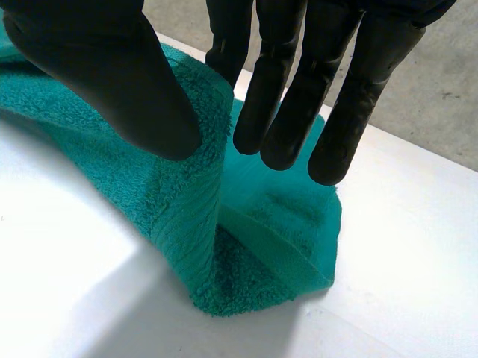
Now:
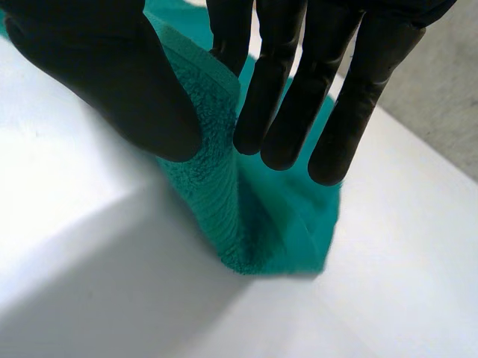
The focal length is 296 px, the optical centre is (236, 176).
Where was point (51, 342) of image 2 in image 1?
out of view
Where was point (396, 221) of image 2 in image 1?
[419, 226]
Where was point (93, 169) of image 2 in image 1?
[74, 246]
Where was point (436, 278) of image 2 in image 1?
out of view
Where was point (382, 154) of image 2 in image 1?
[377, 162]
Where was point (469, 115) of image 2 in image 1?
[445, 107]
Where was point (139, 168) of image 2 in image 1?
[129, 232]
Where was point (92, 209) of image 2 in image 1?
[78, 297]
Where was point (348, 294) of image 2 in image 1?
[406, 325]
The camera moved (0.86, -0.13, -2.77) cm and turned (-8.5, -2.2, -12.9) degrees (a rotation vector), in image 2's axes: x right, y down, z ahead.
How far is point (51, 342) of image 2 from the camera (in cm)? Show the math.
In image 1: out of view, so can't triangulate
Depth ≈ 12.2 cm
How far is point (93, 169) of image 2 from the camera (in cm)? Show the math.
In image 1: (74, 246)
Lens distortion: small
With the camera's turn undone = (74, 246) rotated by (8.5, 2.2, 12.9) degrees = (84, 165)
Parallax in x = 84 - 93 = -9 px, too small to triangulate
Depth ≈ 18.2 cm
